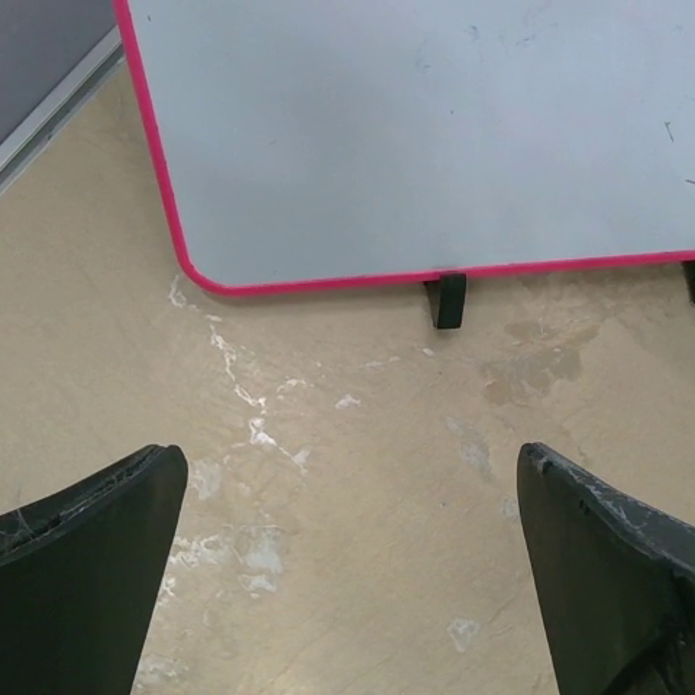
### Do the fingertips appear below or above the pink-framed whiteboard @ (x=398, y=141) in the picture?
The fingertips appear below the pink-framed whiteboard @ (x=398, y=141) in the picture.

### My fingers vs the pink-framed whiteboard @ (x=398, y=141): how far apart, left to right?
I'd say 0.6 inches to the right.

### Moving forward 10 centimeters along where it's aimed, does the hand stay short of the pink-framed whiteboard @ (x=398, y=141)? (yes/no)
Yes.

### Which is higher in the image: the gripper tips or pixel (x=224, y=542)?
In the image, the gripper tips appear higher than pixel (x=224, y=542).

